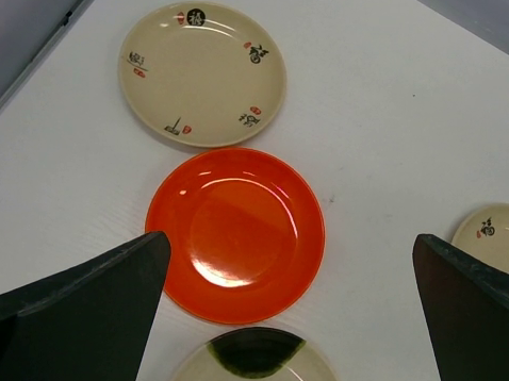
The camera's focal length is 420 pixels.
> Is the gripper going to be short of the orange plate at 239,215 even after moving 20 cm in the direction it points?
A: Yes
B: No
B
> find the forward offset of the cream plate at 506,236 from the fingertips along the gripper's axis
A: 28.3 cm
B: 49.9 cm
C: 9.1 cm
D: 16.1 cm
D
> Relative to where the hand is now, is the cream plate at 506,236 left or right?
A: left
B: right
B
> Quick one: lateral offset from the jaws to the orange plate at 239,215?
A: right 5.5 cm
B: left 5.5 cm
B
